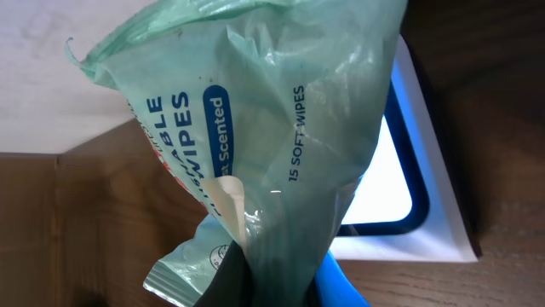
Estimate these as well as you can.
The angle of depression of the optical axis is 51 degrees.
